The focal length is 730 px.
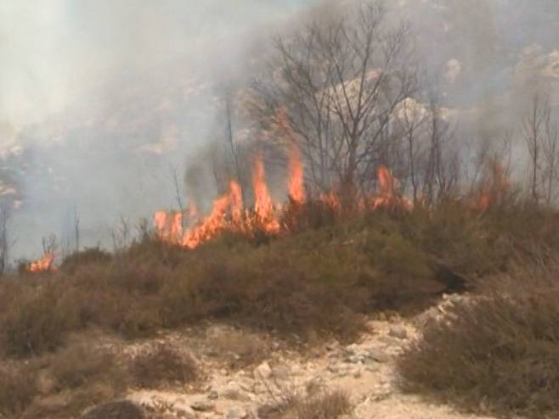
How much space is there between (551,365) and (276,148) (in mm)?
23383

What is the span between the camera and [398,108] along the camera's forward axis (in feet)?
98.1

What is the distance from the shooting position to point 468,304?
7.27 m

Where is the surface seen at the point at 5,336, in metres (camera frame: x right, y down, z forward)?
(-3.34, 1.55, 8.95)

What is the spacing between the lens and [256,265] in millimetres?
11078

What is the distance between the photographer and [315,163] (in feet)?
85.5

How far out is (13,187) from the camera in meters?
44.8

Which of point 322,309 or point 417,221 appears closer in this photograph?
point 322,309

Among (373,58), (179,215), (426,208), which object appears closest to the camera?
(426,208)

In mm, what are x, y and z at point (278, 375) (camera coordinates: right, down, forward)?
(-15, 1948, 8602)

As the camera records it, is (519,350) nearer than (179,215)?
Yes

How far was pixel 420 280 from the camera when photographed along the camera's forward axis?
1237 centimetres

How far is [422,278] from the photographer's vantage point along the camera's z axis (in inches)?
490

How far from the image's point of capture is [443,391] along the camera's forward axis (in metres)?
6.29

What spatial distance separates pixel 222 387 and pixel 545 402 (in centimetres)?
379

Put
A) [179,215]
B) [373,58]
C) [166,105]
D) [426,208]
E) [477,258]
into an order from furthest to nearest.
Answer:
[166,105], [373,58], [179,215], [426,208], [477,258]

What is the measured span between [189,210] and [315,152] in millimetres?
5533

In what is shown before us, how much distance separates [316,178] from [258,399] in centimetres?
1743

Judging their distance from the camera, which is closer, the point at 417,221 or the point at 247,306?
the point at 247,306

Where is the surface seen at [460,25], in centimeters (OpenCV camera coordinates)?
(1086, -1102, 4394)

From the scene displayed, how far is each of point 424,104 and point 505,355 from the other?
2720 cm

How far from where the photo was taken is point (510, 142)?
26.0 metres

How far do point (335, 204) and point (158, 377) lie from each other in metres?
7.96
